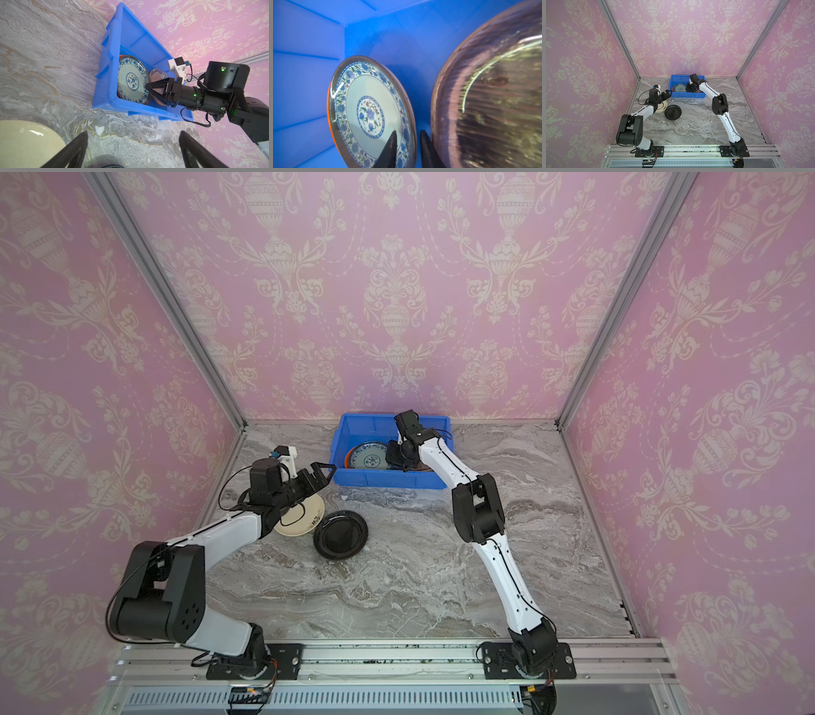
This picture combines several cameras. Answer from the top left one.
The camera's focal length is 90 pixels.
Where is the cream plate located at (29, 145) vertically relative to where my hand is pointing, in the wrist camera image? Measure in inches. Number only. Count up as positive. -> -1.5
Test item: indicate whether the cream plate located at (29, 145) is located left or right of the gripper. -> left
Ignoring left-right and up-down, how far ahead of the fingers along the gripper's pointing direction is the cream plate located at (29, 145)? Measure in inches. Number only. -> 0.5
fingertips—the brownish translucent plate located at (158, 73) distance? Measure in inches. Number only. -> 13.2
